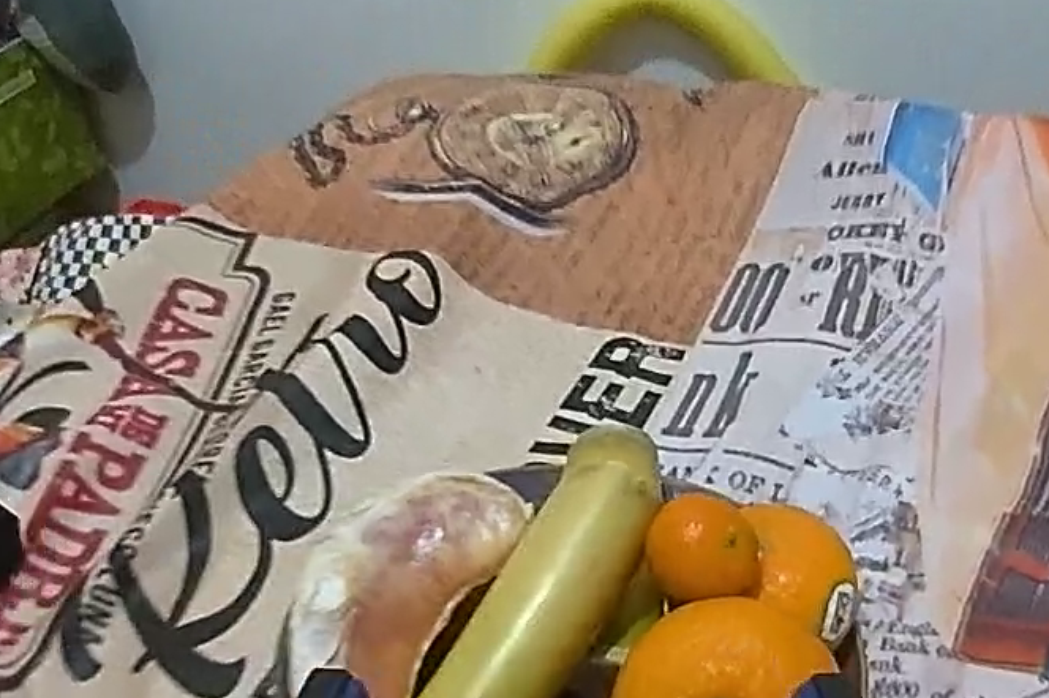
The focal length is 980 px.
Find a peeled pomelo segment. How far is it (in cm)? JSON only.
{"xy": [386, 580], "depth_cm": 28.6}
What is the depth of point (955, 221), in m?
0.486
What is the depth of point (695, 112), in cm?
61.7
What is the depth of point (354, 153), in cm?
58.1
